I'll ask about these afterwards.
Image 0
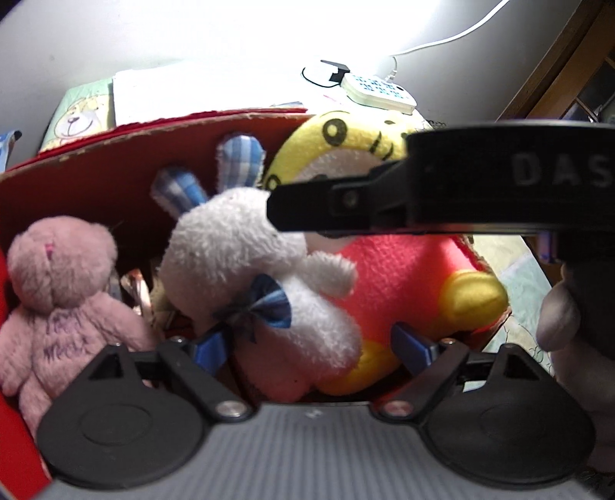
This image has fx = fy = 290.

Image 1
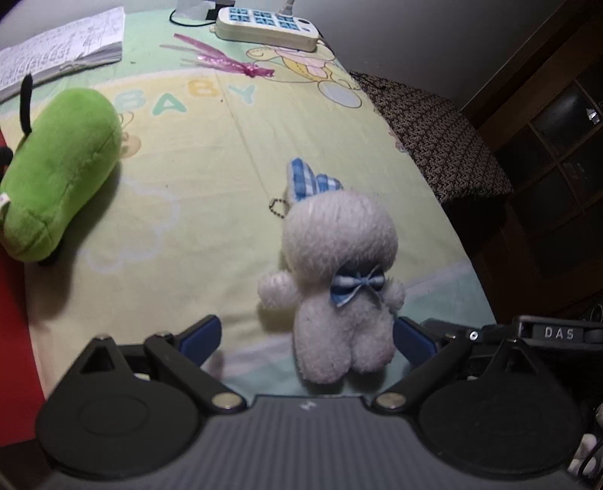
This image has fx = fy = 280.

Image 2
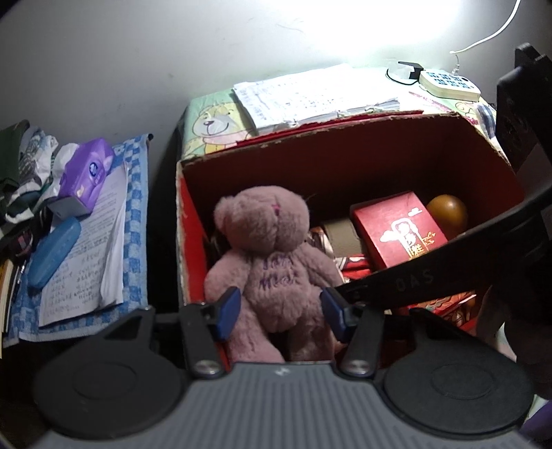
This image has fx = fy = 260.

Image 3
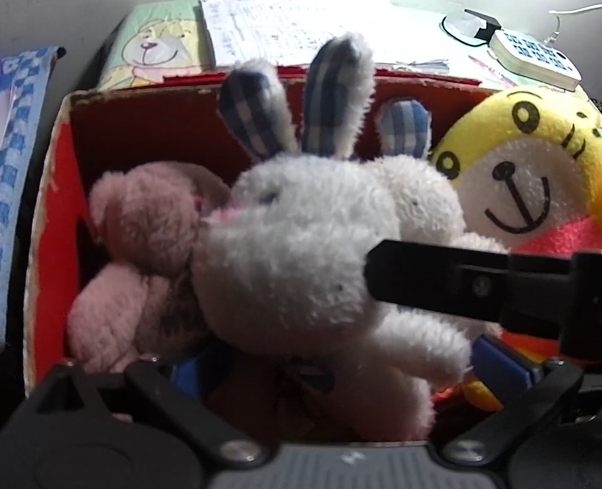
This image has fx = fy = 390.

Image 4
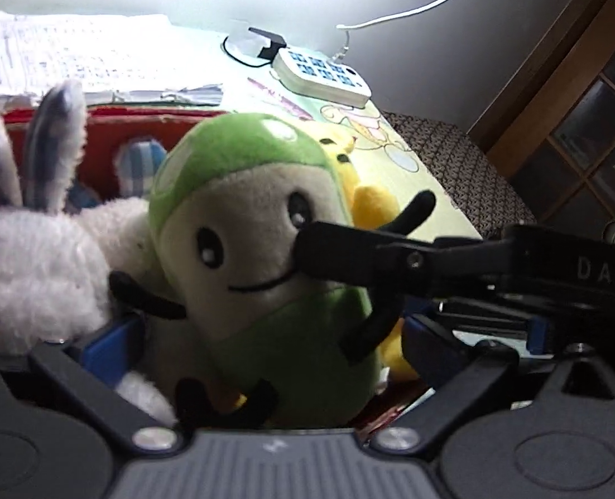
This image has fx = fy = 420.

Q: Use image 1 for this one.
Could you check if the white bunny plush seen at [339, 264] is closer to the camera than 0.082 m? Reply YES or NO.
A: NO
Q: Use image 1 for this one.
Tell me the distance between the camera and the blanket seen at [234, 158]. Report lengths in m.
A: 0.23
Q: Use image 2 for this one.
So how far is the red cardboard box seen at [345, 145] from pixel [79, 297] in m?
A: 0.38
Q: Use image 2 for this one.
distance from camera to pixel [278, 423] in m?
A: 0.04
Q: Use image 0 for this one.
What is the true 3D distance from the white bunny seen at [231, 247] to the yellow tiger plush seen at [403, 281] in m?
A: 0.09
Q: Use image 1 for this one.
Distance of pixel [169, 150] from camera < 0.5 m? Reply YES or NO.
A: YES
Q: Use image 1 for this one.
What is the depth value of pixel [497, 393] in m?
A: 0.05
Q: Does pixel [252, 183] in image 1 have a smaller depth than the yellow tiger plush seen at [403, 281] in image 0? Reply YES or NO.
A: NO
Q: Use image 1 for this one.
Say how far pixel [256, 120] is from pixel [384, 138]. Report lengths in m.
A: 0.17
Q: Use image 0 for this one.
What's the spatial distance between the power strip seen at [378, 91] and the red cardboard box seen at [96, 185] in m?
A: 0.55
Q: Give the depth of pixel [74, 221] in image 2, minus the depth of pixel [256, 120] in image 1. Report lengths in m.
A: 0.07
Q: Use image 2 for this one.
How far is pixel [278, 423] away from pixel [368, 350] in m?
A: 0.04
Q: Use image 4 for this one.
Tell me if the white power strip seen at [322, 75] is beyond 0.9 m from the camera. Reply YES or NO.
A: NO
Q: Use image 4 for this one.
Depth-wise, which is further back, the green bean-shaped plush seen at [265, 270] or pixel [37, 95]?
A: pixel [37, 95]
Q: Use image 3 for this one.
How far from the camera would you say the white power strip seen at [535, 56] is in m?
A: 0.48
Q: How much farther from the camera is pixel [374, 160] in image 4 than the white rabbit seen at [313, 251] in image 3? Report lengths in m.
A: 0.48
